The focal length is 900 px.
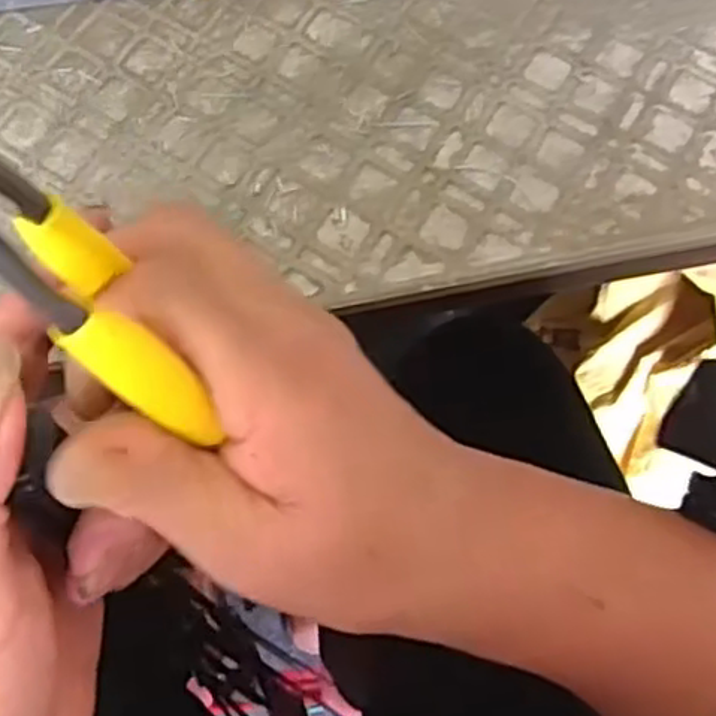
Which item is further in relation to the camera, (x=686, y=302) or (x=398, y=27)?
(x=686, y=302)

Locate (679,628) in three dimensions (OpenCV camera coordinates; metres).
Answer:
(0.079, 0.067, 0.241)

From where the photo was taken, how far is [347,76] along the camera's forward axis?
33.7 cm

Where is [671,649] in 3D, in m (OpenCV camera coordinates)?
(0.077, 0.072, 0.241)

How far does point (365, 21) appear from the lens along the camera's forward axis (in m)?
0.345

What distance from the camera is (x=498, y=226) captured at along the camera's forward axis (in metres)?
0.324

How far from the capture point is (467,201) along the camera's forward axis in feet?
1.072

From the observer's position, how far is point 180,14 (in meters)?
0.341

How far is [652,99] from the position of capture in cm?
34.7

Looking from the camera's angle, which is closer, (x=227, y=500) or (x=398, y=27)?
(x=227, y=500)

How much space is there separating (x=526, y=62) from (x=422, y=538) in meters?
0.207

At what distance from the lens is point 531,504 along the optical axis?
9.83 inches

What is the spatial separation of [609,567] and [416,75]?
19.4 centimetres

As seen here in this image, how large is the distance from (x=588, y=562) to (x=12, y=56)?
0.888ft

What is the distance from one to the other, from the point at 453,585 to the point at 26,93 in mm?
237

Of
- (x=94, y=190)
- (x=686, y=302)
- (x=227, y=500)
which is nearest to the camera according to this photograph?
(x=227, y=500)

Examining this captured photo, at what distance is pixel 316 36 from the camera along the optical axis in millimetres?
342

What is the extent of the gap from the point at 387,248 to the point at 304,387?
0.132m

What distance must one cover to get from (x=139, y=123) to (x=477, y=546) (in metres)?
0.196

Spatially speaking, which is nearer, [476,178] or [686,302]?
[476,178]

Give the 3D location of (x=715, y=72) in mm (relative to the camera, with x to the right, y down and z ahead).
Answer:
(137, -111, 352)

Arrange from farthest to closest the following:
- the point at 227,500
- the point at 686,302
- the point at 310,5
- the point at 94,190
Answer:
the point at 686,302
the point at 310,5
the point at 94,190
the point at 227,500

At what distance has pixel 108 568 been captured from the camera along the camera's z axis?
213mm
